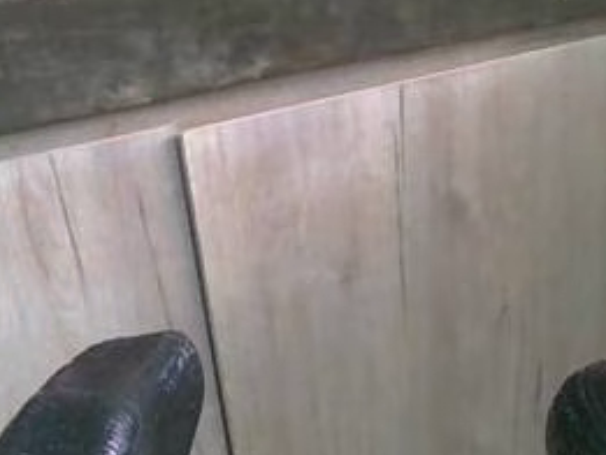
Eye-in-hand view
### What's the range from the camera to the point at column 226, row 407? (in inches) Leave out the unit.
26.1

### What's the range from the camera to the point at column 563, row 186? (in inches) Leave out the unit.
27.6

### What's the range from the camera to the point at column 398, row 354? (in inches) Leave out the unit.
27.6

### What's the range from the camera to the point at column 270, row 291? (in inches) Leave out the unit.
25.1

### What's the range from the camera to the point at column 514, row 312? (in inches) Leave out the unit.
28.8

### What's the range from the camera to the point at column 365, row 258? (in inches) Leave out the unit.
25.9

